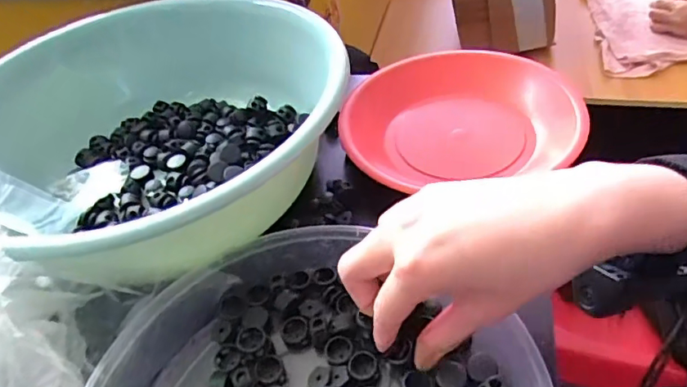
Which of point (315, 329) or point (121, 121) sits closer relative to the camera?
point (315, 329)

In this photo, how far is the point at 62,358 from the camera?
0.324 metres

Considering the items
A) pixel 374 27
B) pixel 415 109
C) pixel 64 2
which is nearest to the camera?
pixel 415 109

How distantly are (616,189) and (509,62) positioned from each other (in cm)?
26.1

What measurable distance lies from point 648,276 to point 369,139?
0.736 feet

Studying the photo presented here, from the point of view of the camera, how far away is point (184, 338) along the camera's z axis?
0.337 meters

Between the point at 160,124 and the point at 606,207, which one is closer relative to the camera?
the point at 606,207

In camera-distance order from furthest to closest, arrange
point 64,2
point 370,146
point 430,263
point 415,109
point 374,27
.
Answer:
point 374,27
point 64,2
point 415,109
point 370,146
point 430,263

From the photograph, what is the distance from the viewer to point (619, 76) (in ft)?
2.748

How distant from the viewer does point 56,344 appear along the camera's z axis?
32.9cm

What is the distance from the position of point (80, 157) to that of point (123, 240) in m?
0.231

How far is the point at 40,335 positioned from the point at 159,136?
205 millimetres

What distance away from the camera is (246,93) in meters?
0.508

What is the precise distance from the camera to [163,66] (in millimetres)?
499

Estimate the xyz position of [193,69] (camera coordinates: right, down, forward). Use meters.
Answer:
(-0.144, -0.120, 0.507)

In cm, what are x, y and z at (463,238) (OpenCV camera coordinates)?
(5.5, 2.0, 23.8)

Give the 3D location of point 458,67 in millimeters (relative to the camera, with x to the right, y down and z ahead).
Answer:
(109, -119, 489)

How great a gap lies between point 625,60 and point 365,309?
0.776 m

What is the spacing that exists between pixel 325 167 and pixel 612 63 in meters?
0.636

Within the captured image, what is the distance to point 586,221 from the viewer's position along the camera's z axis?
0.778ft

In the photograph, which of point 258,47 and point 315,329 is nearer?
point 315,329

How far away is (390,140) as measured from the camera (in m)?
0.439

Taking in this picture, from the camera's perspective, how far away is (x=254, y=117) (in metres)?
0.476
